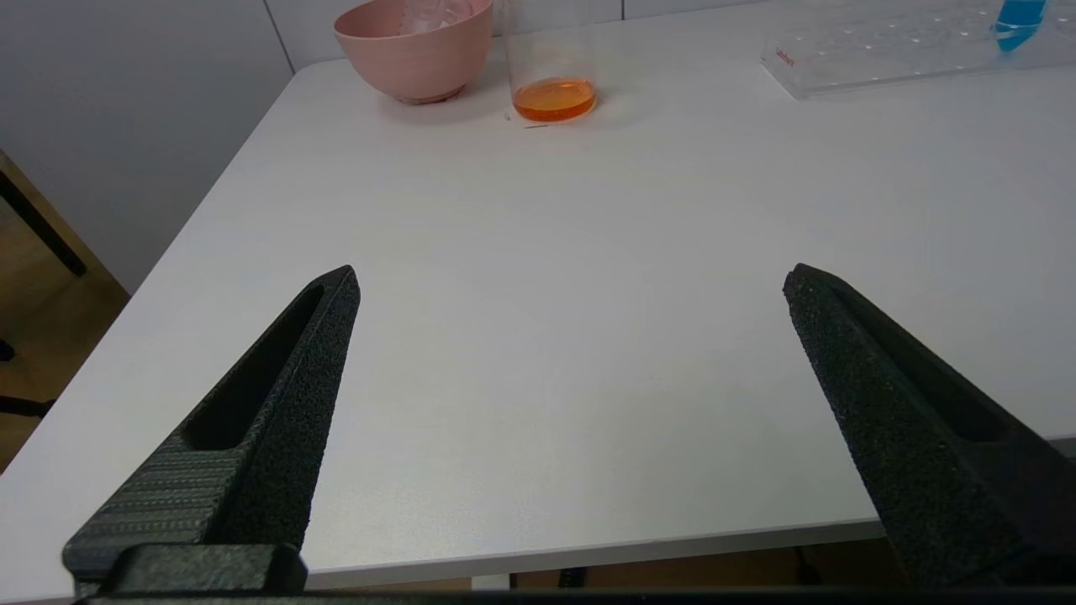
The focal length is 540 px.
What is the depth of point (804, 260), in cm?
30.6
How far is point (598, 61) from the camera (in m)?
0.527
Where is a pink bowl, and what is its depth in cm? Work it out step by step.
Pixel: (420, 65)
Opposite edges: (345, 52), (487, 52)
Span in pixels = 487 - 345 = 142 px
True span: about 12.6 cm
Distance from the camera = focal length * true span / span in pixels = 540 * 12.6 / 142 = 47.9 cm
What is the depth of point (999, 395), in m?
0.234
